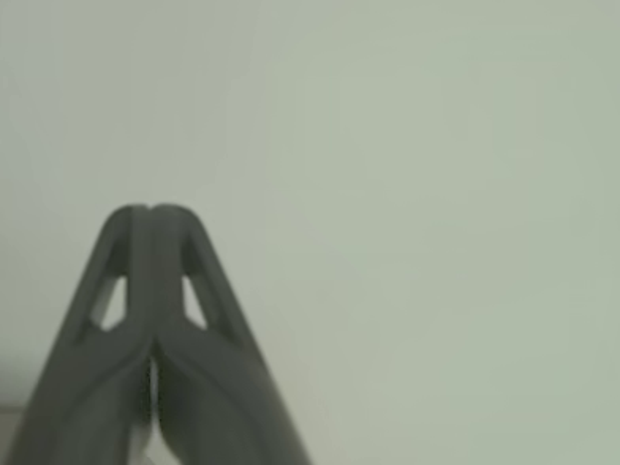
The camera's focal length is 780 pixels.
(1) I want the one farther from the camera, the point at (203, 70) or the point at (11, 233). Answer in a sentence.
Solution: Ranking the point at (203, 70) and the point at (11, 233) by depth, the farther comes out as the point at (11, 233).
(2) I want the one farther from the camera, the point at (375, 400) or the point at (581, 233). Answer in a sentence.
Solution: Ranking the point at (375, 400) and the point at (581, 233) by depth, the farther comes out as the point at (375, 400).
(3) If I drew a straight line from the point at (442, 157) to the point at (410, 122), how long would it be? Answer in a sentence.
Solution: As the crow flies, the point at (442, 157) to the point at (410, 122) is 4.2cm.
(4) What distance is the point at (442, 157) from the camera at? Answer in a sentence.
Solution: Relative to the camera, the point at (442, 157) sits at a depth of 64.6cm.
(5) I need to know if the point at (427, 102) is closer than 90cm to the camera. (yes/no)
Solution: yes
(6) Along the viewing direction, how far away is the point at (410, 122)? Tell me briefly.
Solution: The depth of the point at (410, 122) is 62.7cm.
(7) How far apart are the point at (203, 70) and the point at (375, 400) in real space, point to point? Answer in a sentence.
Solution: The real-world distance between the point at (203, 70) and the point at (375, 400) is approximately 40.4cm.
(8) How much distance lies between the point at (427, 102) and the point at (581, 233), point to point? Answer in a sentence.
Solution: The point at (427, 102) and the point at (581, 233) sit about 17.7cm from each other.
